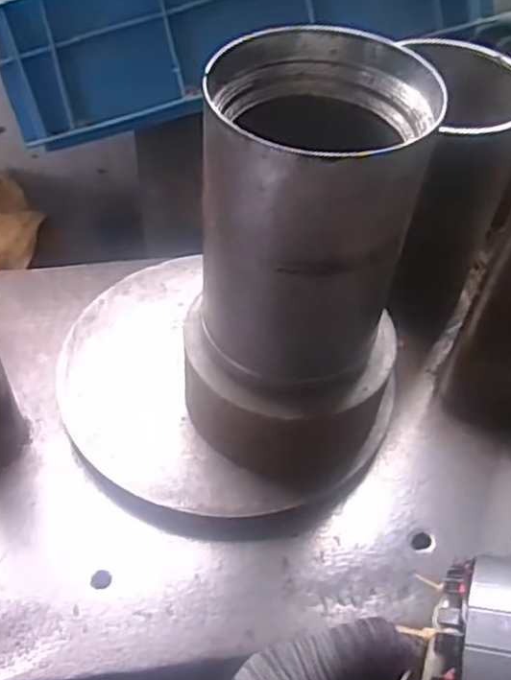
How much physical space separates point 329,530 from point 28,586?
0.213m

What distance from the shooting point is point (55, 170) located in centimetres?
103.5

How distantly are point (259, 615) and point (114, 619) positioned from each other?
96 mm

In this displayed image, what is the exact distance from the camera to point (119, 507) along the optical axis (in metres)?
0.483

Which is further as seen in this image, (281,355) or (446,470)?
(446,470)

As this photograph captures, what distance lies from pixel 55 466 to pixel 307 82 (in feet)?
1.037

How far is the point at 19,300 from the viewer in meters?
0.612

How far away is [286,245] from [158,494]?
8.27 inches

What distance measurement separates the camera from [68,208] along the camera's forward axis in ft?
3.463

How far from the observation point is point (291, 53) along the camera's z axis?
1.306 ft

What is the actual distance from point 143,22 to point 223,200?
0.327m

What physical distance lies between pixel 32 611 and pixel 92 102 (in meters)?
0.451

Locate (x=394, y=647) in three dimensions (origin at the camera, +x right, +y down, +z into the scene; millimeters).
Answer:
(56, 126, 266)

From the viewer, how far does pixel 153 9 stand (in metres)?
0.613

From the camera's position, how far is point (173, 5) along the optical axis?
61.3 centimetres

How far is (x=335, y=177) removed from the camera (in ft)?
1.067

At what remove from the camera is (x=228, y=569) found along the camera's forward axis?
45.2 centimetres

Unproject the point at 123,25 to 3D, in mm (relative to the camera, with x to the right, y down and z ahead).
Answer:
(-117, -267, 617)

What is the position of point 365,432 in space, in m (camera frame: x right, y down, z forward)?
(0.081, 0.072, 0.509)
